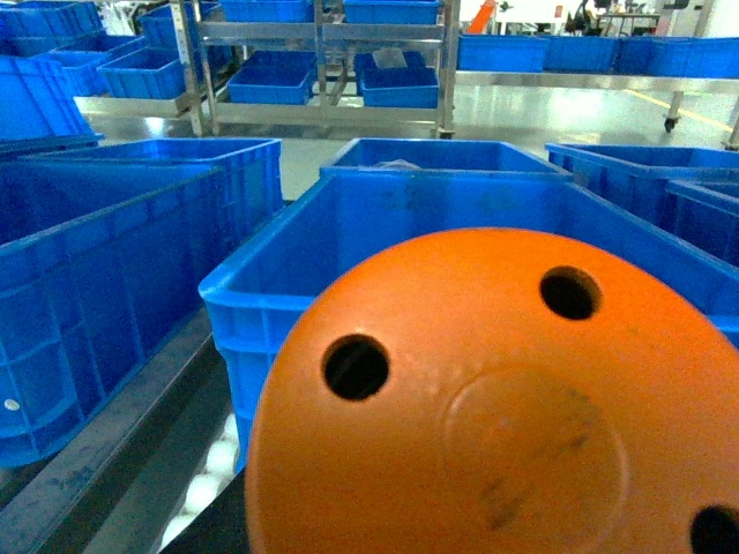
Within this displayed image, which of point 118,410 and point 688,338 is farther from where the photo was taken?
point 118,410

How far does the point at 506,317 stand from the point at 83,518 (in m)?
0.340

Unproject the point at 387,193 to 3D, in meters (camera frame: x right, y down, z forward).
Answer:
(0.013, -0.125, 0.621)

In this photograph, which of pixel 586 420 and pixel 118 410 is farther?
pixel 118 410

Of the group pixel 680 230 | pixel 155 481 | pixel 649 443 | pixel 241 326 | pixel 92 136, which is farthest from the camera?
pixel 92 136

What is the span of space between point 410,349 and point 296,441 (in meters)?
0.021

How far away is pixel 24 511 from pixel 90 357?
128 mm

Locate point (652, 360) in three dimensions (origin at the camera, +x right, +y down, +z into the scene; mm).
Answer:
(40, 11, 67)

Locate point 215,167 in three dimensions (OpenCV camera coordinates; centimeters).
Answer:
(-22.6, -16.4, 63.9)

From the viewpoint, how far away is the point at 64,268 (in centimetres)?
34.5

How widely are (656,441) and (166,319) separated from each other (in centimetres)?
52.6

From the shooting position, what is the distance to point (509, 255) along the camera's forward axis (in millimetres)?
81

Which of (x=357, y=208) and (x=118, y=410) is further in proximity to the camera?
(x=357, y=208)

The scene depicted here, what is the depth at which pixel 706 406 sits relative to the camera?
6.3 cm

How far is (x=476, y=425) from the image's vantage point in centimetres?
6.3

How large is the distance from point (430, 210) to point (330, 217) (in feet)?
0.445

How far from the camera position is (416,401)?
0.066 meters

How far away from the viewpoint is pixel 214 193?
63.2 cm

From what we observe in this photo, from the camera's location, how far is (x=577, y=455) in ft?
0.198

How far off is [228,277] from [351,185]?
38.5 cm

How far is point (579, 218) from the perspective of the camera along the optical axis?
1.764 ft

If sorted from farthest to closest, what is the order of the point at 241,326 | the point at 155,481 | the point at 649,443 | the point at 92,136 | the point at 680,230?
the point at 92,136
the point at 680,230
the point at 155,481
the point at 241,326
the point at 649,443

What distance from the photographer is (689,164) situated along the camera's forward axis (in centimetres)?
103.6
